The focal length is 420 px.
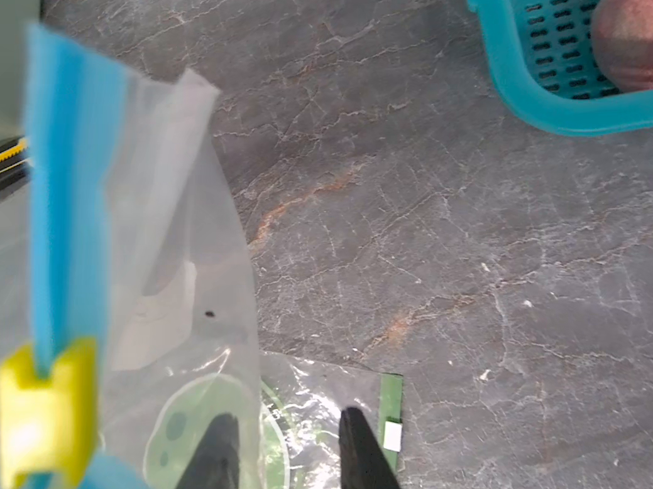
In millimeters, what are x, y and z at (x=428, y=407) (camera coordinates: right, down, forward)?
(62, 92, 278)

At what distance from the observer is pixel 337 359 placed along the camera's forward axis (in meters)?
0.293

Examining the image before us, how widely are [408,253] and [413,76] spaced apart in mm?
118

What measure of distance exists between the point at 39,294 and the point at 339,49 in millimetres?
298

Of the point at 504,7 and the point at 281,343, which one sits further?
the point at 281,343

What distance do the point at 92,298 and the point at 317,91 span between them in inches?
10.94

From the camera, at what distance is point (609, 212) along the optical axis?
269 millimetres

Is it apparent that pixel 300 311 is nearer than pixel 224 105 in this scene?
Yes

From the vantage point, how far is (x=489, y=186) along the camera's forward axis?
284mm

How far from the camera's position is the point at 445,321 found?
0.281 m

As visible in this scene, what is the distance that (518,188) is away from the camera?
0.281m

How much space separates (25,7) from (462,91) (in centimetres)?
39.3

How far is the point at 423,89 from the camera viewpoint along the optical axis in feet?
0.981

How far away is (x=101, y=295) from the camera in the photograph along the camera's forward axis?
0.068 meters

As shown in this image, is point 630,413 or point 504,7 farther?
point 630,413

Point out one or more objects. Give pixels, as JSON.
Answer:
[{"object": "yellow slider", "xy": [48, 425]}]

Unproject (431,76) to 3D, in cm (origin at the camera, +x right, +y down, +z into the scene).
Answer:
(7.3, -11.2, 29.9)

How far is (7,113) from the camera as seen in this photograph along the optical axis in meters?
0.334
